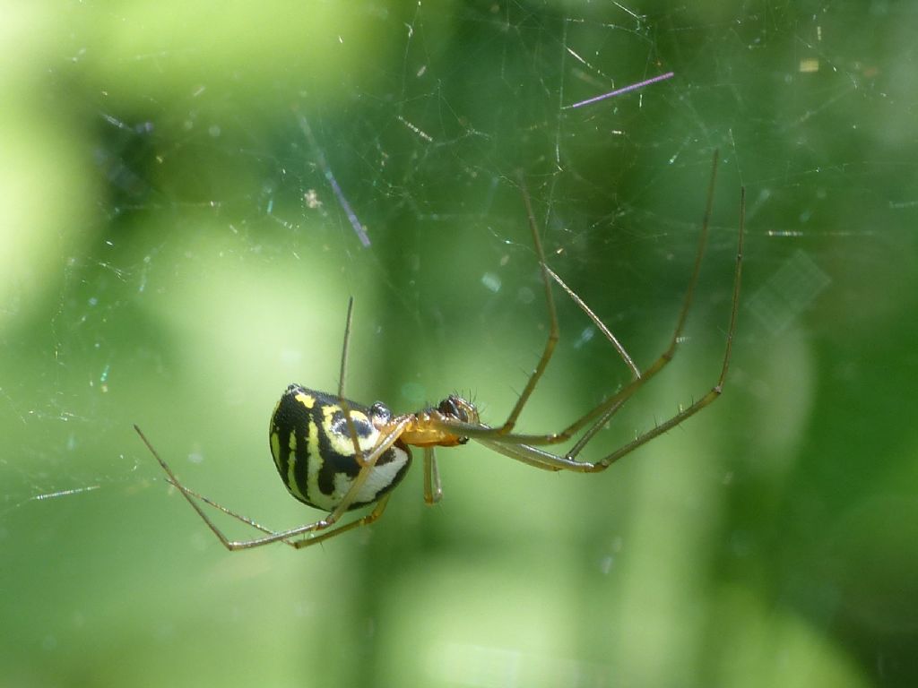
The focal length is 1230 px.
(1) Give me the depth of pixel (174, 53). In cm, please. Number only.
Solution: 4.0
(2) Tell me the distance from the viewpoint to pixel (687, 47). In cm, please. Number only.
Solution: 4.1
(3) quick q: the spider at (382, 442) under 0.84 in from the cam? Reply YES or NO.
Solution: NO
